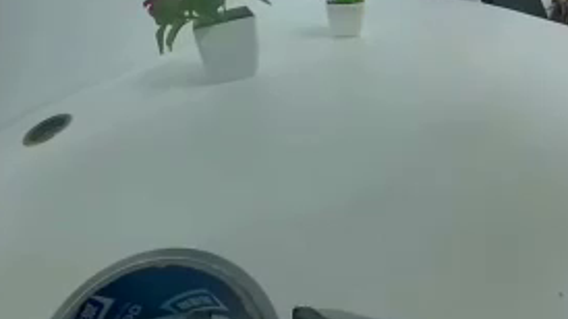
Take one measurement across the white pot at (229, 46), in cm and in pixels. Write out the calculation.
Actual span ≈ 6.2 cm
Edges: (201, 57), (258, 43)
Span in the image = √((258 - 201)² + (57 - 43)²) = 59 px
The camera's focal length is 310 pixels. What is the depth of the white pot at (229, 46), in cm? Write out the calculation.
Distance = focal length × actual span / span in the image = 310 × 6.2 / 59 = 32.6 cm
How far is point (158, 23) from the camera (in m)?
0.300
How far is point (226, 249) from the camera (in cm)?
17.4
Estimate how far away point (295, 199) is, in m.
0.194
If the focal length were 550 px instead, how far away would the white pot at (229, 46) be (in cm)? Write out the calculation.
Distance = focal length × actual span / span in the image = 550 × 6.2 / 59 = 57.8 cm
